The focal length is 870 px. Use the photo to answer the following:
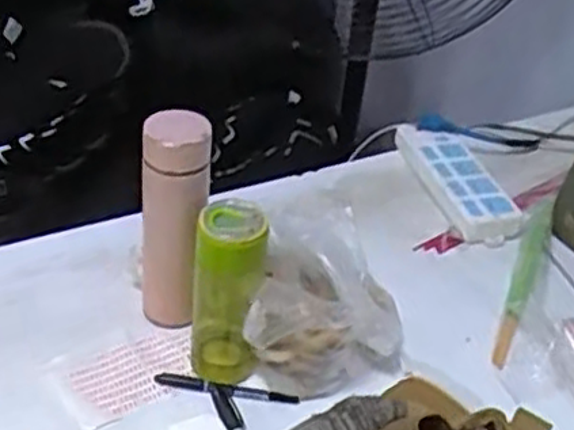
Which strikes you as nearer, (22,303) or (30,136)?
(22,303)

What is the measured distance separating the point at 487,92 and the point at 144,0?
31.57 inches

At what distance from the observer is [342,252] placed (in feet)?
3.066

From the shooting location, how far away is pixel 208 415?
820mm

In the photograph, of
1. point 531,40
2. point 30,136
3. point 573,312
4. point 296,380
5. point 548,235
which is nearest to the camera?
point 296,380

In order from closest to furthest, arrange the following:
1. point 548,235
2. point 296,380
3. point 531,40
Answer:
point 296,380 < point 548,235 < point 531,40

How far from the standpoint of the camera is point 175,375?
874 mm

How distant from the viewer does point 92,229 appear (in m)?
1.073

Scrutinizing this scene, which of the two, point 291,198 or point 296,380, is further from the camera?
point 291,198

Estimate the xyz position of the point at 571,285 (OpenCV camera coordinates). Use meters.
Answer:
(0.332, 0.084, 1.051)

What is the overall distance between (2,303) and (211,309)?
257 millimetres

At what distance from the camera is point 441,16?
1549mm

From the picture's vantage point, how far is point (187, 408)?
0.834 metres

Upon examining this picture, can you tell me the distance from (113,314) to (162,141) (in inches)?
8.68

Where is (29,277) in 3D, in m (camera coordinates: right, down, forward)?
(-0.299, 0.072, 0.985)

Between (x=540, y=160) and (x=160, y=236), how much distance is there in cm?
67.9

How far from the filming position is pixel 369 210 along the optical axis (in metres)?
1.161

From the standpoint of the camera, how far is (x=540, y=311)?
1008 mm

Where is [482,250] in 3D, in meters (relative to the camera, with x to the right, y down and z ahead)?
(0.241, 0.045, 1.107)

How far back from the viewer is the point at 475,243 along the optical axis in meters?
1.116

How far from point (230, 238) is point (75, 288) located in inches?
10.99

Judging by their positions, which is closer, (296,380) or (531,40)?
(296,380)

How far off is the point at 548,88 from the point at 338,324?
39.36 inches
